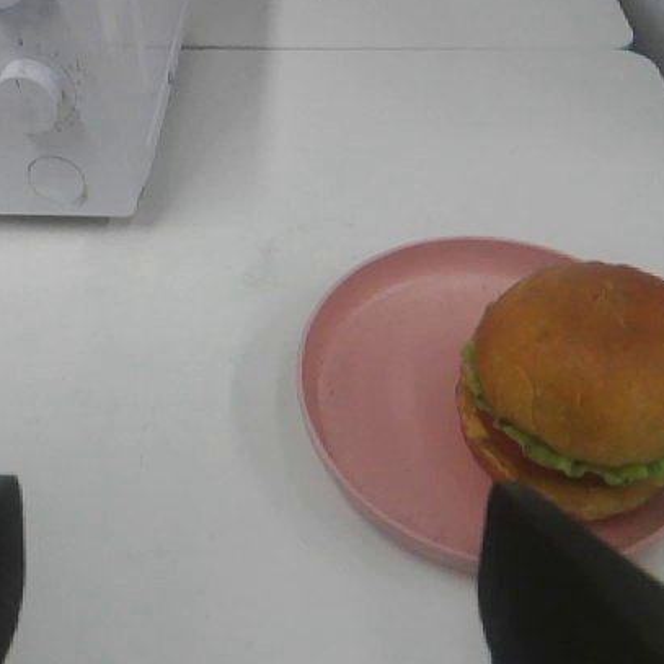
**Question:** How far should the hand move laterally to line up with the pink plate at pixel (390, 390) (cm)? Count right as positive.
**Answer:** +7.8

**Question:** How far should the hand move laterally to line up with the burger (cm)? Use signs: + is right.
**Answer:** +14.2

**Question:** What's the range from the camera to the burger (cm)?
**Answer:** 33.4

